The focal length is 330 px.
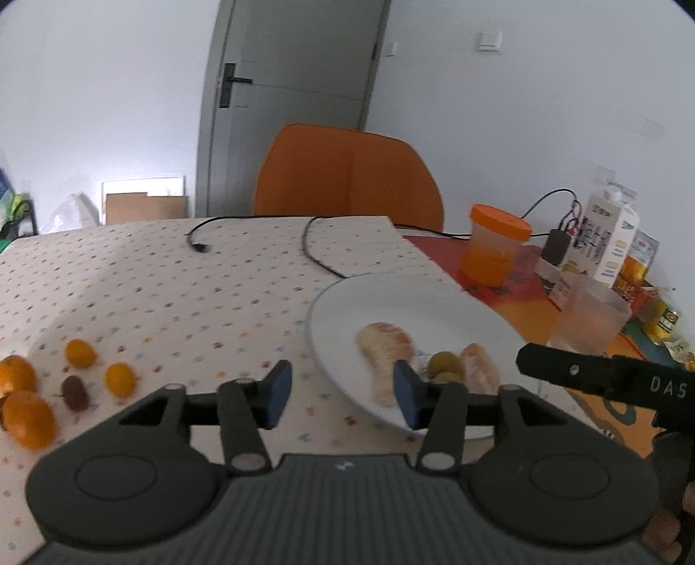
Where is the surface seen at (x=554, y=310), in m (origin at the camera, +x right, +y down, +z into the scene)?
(0.342, 0.033, 0.452)

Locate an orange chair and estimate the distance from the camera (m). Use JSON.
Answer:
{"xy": [348, 174], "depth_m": 0.754}

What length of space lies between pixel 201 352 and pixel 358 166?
64.4cm

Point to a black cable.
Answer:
(306, 248)

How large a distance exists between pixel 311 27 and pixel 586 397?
1.796m

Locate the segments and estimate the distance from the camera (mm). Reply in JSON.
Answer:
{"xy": [385, 352], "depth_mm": 261}

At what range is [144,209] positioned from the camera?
1.352 meters

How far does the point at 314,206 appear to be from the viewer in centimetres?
70.8

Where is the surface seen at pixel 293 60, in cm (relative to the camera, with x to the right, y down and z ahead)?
(-26.3, -115.5, 130.5)

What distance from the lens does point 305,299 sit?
1.102 feet

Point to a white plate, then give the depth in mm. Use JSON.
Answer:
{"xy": [391, 300], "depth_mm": 329}

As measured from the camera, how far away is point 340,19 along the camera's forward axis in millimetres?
1249

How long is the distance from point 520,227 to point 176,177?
1565mm

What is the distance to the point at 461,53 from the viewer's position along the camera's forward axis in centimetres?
93.6

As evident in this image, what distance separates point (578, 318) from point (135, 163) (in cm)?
177.0

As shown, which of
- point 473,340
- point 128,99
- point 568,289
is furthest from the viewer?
point 128,99

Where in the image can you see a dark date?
(75, 393)

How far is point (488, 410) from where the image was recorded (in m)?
0.089

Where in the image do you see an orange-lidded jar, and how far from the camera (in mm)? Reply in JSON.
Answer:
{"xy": [493, 246], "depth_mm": 436}

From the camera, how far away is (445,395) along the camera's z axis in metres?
0.091

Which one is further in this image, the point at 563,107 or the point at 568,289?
the point at 563,107

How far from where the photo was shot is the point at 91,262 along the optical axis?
31.5cm

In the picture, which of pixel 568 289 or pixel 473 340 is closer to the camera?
pixel 473 340
